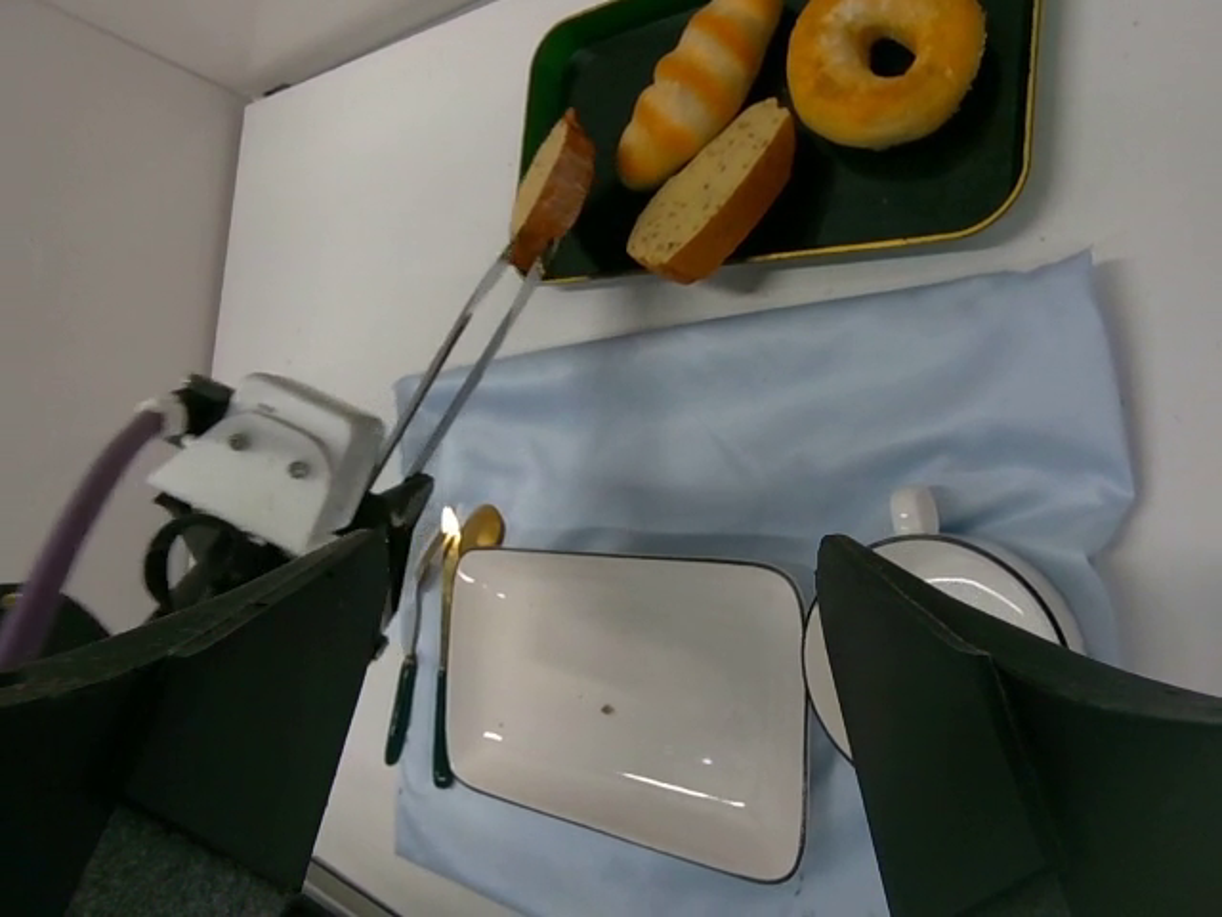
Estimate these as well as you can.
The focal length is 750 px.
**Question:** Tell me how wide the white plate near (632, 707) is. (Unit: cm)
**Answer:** 15.7 cm

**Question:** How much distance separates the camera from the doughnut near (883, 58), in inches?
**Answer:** 14.5 in

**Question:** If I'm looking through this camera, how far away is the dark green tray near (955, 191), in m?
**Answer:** 0.353 m

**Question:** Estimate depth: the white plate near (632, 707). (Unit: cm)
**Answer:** 42.8 cm

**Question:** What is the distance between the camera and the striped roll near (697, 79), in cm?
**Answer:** 40.5 cm

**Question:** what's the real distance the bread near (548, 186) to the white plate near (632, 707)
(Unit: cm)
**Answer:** 29.1 cm

